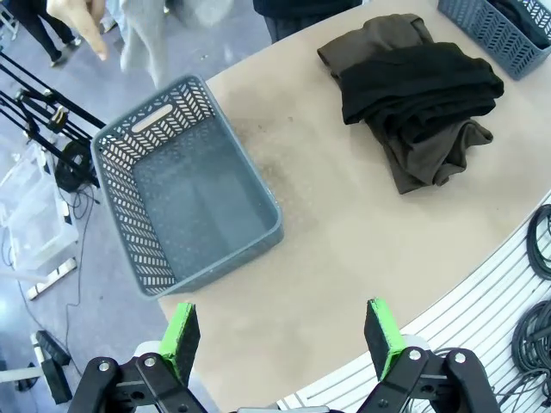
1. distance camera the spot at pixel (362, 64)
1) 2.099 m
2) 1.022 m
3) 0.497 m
3)
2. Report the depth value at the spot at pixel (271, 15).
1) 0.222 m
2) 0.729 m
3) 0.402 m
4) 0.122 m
2)
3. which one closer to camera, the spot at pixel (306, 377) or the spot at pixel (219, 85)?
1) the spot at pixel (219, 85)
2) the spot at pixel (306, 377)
2)
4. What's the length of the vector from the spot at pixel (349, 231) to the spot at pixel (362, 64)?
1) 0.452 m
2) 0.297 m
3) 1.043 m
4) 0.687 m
2)
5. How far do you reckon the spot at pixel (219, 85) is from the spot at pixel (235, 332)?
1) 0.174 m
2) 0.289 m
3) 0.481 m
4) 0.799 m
3)
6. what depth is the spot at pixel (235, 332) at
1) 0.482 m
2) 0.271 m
1)
